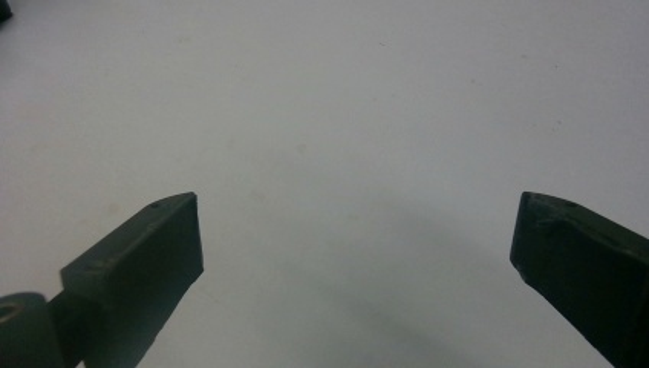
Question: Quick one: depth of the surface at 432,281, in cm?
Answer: 17.1

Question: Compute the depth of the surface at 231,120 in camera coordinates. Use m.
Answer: 0.232

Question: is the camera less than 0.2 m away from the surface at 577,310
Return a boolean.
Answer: True

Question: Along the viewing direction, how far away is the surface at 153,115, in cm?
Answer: 23.7

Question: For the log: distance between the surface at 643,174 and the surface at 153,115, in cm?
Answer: 31.8

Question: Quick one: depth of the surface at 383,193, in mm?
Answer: 198

